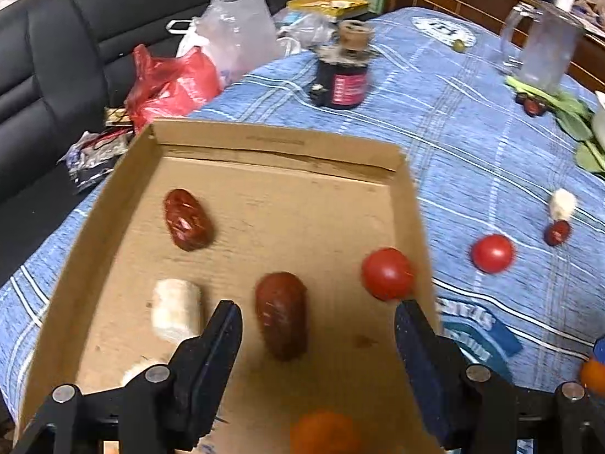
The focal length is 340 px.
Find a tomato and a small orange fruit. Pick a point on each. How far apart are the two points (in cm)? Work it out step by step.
Tomato: pixel (387, 272), depth ≈ 19.5 cm
Small orange fruit: pixel (326, 438), depth ≈ 13.0 cm
Offset in the image plane ≈ 7.7 cm
Depth offset = 19.5 − 13.0 = 6.5 cm
Total distance = √(offset in the image plane² + depth offset²) = √(7.7² + 6.5²) = 10.1 cm
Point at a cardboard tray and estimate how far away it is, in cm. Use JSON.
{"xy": [301, 203], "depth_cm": 25.1}
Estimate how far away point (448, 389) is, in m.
0.071
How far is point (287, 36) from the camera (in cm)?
87.3
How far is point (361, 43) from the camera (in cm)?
29.1
